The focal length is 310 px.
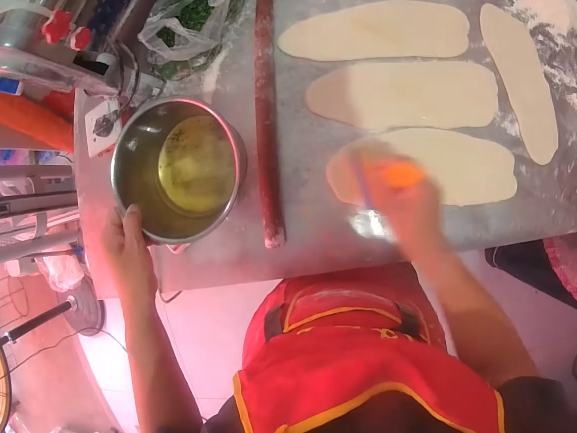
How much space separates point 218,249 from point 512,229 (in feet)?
1.696

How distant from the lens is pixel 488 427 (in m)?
0.149

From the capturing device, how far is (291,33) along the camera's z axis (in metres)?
0.462

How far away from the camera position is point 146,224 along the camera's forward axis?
399 millimetres

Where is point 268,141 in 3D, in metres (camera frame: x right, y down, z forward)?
(-0.033, -0.113, 0.463)

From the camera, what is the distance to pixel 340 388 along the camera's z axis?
0.187 meters

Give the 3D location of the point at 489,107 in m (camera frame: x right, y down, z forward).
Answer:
(0.328, -0.199, 0.424)

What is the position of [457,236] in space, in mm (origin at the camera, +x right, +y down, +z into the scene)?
(279, 29, 459)

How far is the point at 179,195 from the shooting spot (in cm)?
40.8

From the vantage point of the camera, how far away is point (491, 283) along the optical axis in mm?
1255

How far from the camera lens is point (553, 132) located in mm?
404

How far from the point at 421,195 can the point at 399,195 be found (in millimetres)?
24

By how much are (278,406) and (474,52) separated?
0.587m

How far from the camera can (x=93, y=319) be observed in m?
1.397

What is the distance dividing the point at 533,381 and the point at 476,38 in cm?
54.7

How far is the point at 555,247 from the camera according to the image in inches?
24.52
